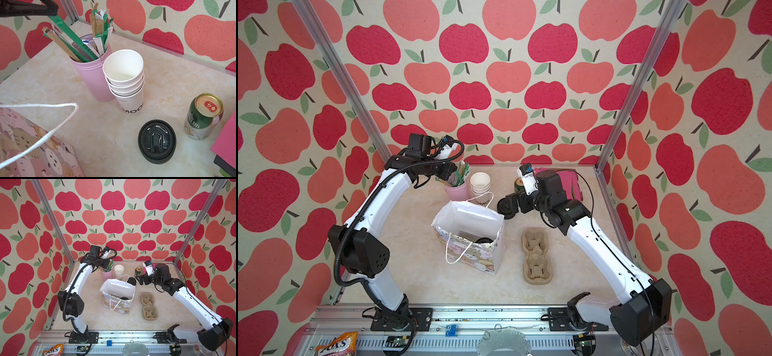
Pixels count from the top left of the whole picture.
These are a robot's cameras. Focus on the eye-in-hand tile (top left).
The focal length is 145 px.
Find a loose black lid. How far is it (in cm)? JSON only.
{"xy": [157, 141], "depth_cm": 32.5}
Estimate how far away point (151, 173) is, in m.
0.35
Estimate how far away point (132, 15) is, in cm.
56.1
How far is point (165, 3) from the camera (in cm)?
46.1
